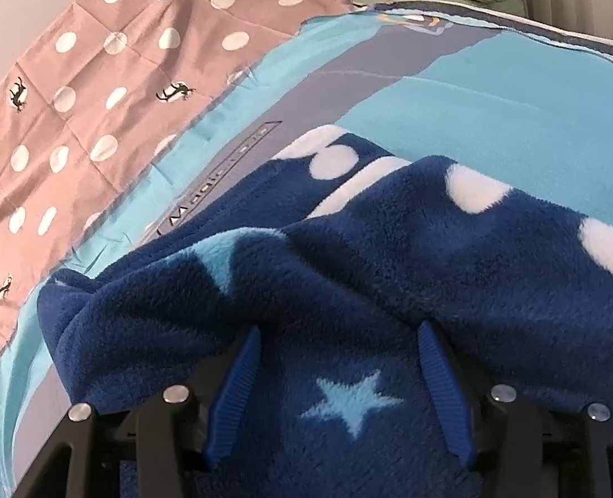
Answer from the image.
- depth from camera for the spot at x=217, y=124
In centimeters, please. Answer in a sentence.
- The picture puts the spot at x=217, y=124 at a depth of 58.0 cm.
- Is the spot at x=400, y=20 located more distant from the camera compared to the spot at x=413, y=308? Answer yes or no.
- Yes.
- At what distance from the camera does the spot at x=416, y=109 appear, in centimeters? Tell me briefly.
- The spot at x=416, y=109 is at a depth of 26.9 cm.
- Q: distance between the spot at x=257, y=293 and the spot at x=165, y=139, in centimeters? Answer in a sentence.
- The segment joining the spot at x=257, y=293 and the spot at x=165, y=139 has a length of 59.9 cm.
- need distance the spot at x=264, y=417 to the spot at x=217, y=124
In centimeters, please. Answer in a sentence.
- The straight-line distance between the spot at x=264, y=417 and the spot at x=217, y=124 is 57.4 cm.
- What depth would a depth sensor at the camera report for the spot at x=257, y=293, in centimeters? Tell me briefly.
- The spot at x=257, y=293 sits 11.3 cm from the camera.
